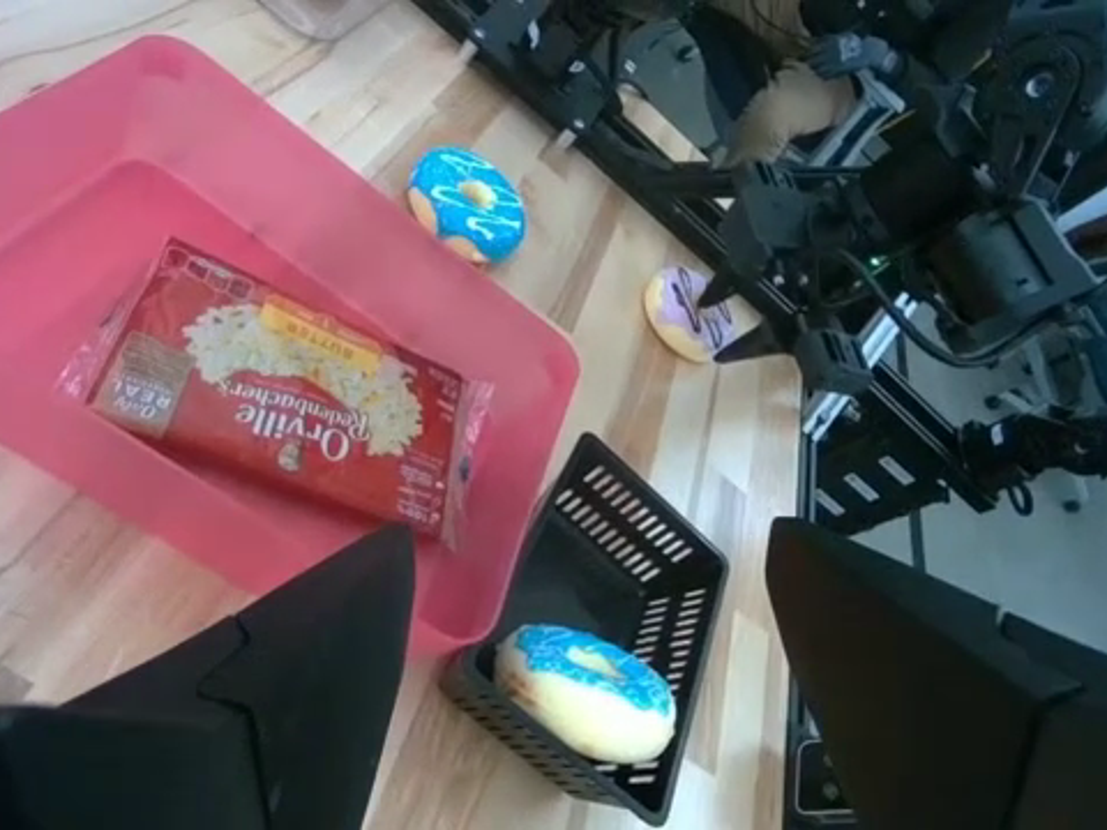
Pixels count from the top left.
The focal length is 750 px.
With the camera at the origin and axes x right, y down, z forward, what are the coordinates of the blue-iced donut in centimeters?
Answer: (2.1, 10.9, 30.7)
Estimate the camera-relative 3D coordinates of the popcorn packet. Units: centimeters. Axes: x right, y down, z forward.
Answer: (-11.0, -0.3, 33.7)
